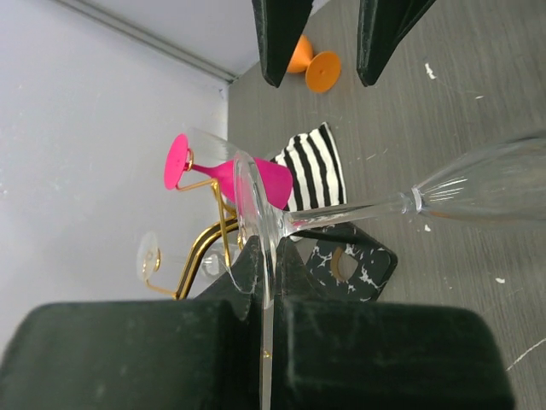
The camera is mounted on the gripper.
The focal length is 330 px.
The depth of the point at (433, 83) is 48.6 centimetres.
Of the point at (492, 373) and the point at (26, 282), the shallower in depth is the point at (492, 373).
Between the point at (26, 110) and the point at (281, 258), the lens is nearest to the point at (281, 258).
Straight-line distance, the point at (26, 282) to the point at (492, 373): 73.4 centimetres.
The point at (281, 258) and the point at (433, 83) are 48.1 centimetres apart.
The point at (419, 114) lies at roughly 49.6 centimetres from the camera.
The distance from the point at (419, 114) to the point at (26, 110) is 72.2 centimetres.
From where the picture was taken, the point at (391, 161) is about 51.9 centimetres away.
